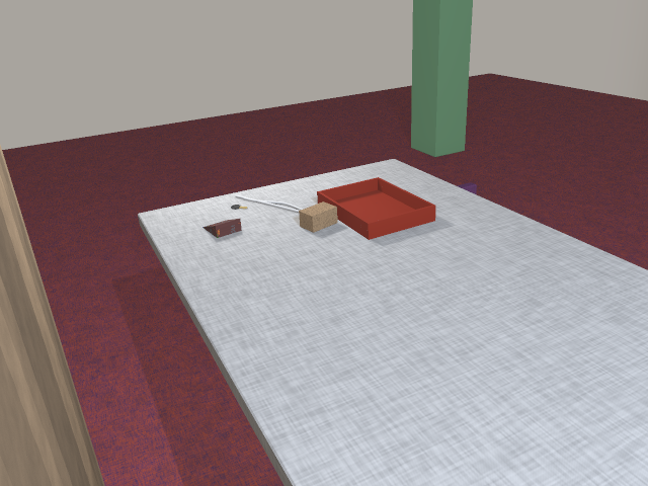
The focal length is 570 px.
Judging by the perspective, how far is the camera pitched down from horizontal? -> 26°
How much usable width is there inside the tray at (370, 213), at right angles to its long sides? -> 141 millimeters
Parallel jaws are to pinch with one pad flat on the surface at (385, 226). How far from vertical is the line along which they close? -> 90°
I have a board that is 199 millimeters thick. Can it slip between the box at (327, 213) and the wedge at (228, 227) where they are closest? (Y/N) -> N
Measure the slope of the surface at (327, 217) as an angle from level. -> 89°
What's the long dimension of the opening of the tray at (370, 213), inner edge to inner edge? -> 190 millimeters
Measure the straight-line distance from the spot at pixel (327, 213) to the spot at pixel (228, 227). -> 190 millimeters
